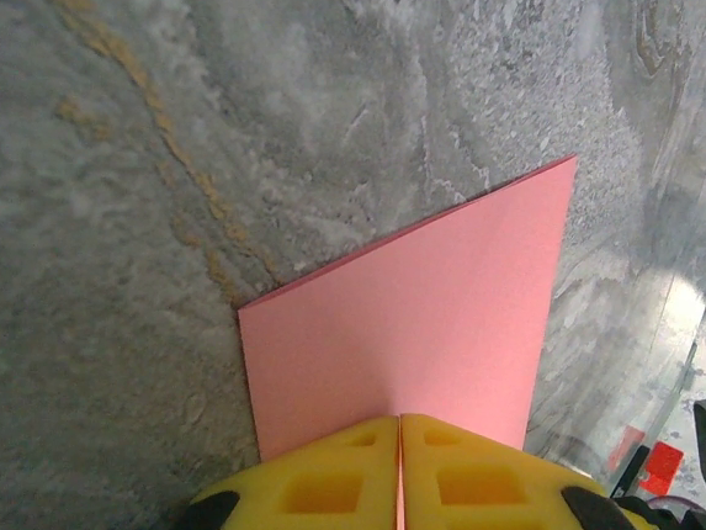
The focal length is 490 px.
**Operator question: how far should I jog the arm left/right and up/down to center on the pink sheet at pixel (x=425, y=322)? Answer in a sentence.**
The lateral and vertical move bringing the gripper in line with the pink sheet is 0.006 m to the right and 0.020 m up.

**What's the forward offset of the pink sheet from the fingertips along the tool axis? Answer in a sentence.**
To be level with the pink sheet, the gripper must still advance 0.010 m.

